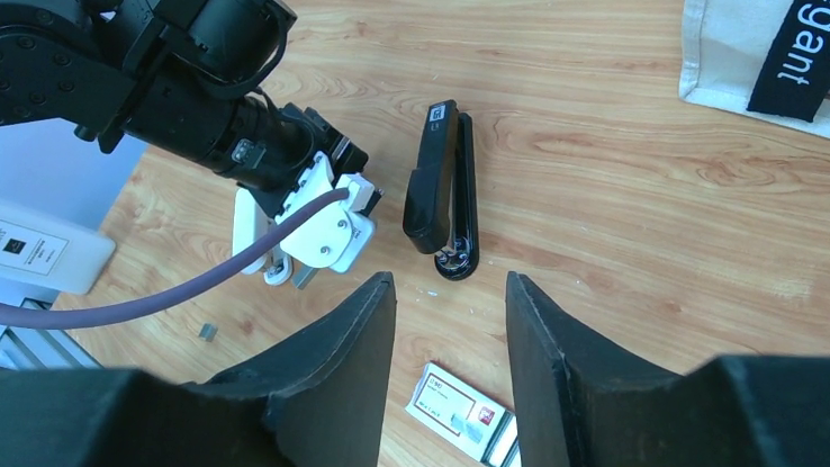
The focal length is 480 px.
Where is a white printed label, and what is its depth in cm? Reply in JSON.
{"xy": [15, 247], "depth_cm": 51.9}
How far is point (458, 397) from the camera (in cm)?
33.6
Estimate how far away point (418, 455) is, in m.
0.344
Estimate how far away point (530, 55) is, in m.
0.436
